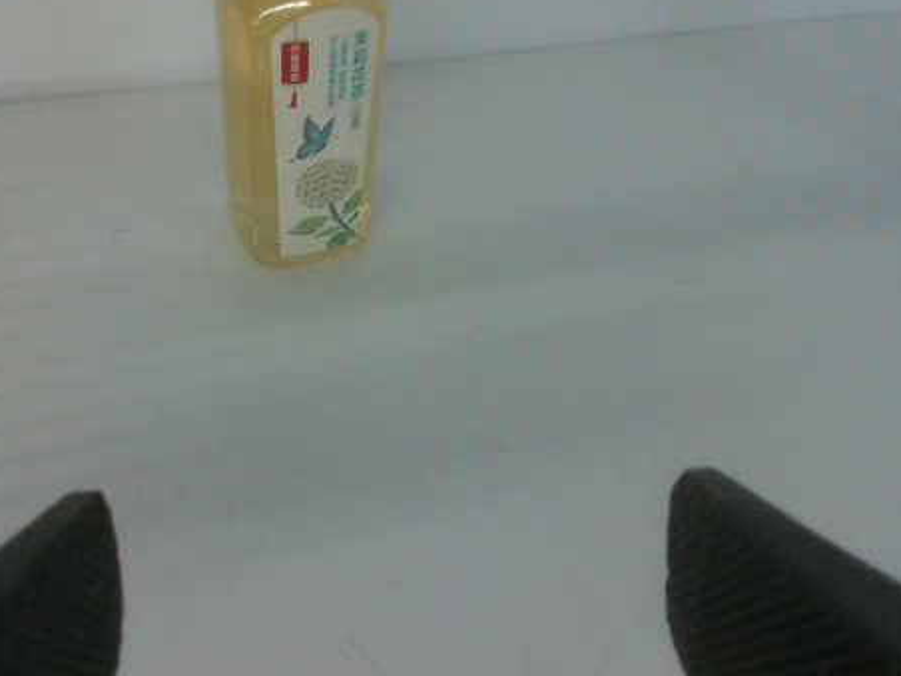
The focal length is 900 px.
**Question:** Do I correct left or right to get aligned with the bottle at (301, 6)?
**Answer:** left

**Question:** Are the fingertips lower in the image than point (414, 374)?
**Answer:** yes

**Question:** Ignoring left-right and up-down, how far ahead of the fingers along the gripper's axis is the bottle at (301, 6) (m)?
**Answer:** 0.24

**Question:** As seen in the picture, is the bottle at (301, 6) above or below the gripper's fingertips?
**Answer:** above

